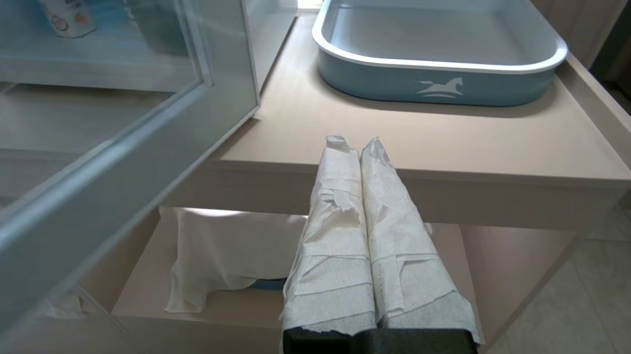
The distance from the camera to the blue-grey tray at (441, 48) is 591mm.
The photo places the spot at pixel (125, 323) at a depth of 834mm.
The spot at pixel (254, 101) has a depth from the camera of 456mm.
